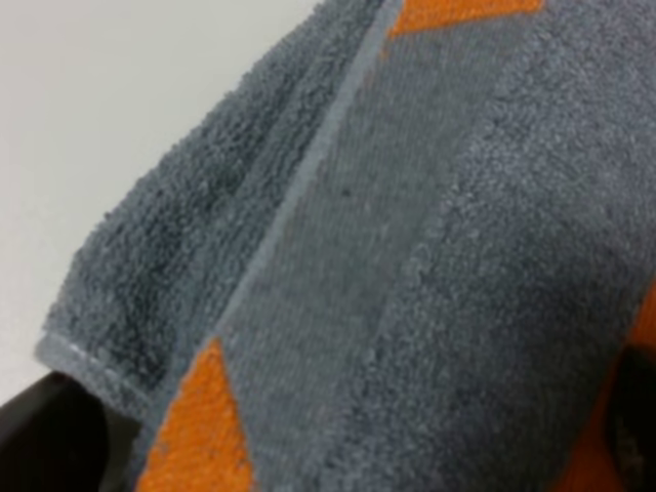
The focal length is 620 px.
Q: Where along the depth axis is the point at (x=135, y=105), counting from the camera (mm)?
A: I'd estimate 125 millimeters.
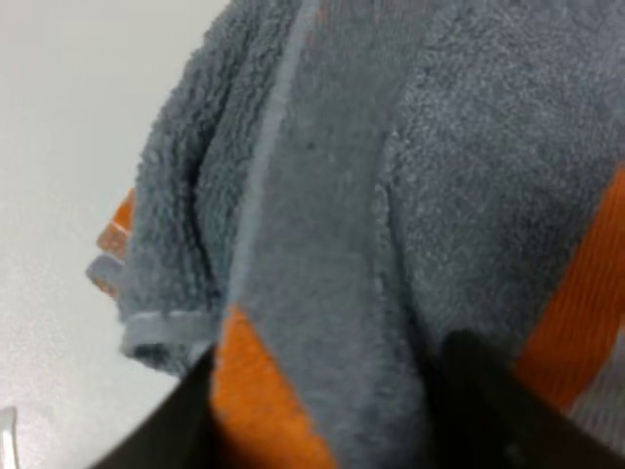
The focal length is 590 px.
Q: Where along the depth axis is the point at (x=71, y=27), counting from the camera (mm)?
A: I'd estimate 141 millimeters.
